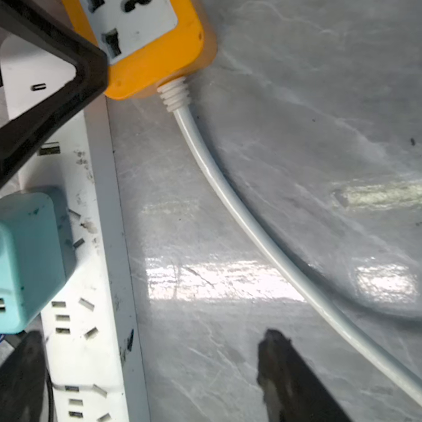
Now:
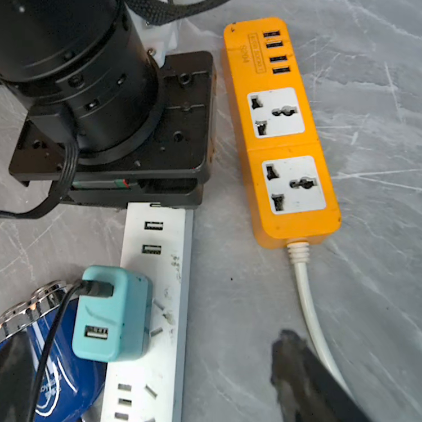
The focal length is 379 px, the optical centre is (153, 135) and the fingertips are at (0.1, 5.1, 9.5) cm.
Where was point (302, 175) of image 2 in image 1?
out of view
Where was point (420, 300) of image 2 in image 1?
[361, 92]
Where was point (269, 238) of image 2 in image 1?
[116, 99]
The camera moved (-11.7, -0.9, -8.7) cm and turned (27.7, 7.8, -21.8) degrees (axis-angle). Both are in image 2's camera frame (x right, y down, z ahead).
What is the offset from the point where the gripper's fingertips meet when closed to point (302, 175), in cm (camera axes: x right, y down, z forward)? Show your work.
Match in image 1: out of view, so can't triangulate
Depth by eye: about 24.6 cm
Right of the camera: about 9.7 cm
Down from the camera: about 2.4 cm
Offset = (right, down, depth) - fingertips = (9.7, 2.4, 24.6) - (0.1, 5.1, 9.5) = (9.6, -2.7, 15.1) cm
Would the fingertips close on that exact spot? no
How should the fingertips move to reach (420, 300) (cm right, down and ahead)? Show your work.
Match in image 1: (361, 92)
Lens distortion: small
Corrected for the turn = (361, 92) rotated by (-27.7, -7.8, 21.8) degrees = (283, 353)
Shift in x = 283 - 420 = -137 px
Pixels from centre = 283 - 153 = 130 px
Depth = (focal length * move right - pixels from centre * move ahead) / shift = (379 * (-11.7) - 130 * (-8.7)) / (-137) = (-4434.3 - (-1131)) / (-137) = -3303.3 / (-137) = 24.1 cm
Right of the camera: about 17.1 cm
Down from the camera: about 9.8 cm
Offset = (right, down, depth) - fingertips = (17.1, 9.8, 24.1) - (0.1, 5.1, 9.5) = (17.0, 4.7, 14.6) cm
Would the fingertips close on that exact spot? no
